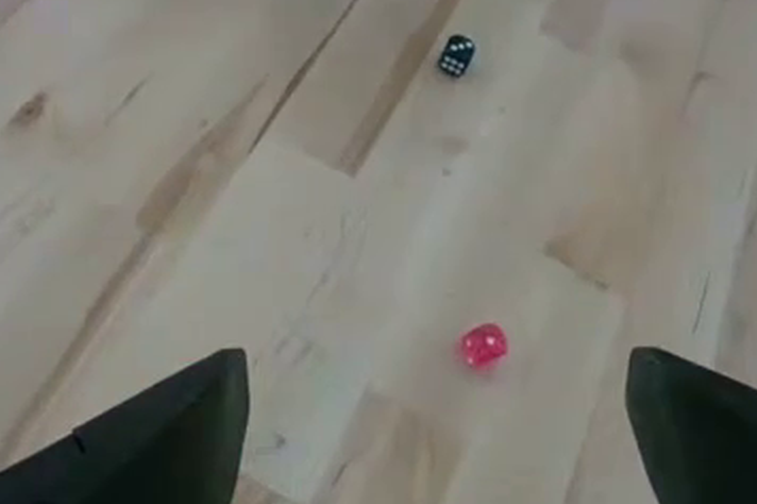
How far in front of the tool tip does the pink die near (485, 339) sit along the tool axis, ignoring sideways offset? Still 14.4 cm.
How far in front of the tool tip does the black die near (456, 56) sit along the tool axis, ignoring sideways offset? Still 24.2 cm.
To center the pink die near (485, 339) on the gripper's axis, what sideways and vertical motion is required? Move 3.0 cm right and 6.8 cm down.
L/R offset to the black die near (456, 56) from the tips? Maybe 2.5 cm right.
